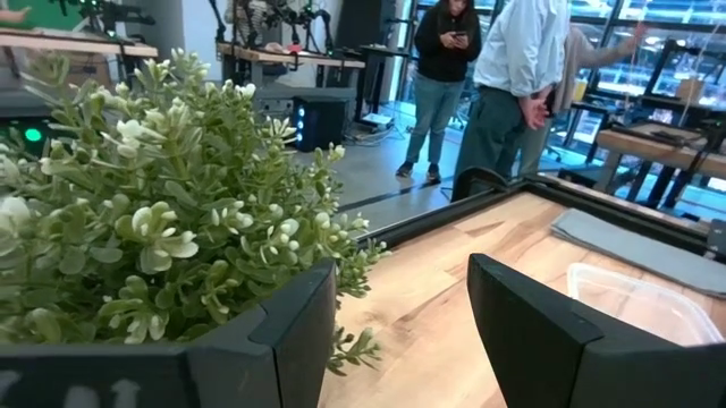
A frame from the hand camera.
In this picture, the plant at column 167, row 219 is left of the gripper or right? Left, I think.
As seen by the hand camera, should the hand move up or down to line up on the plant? Up.
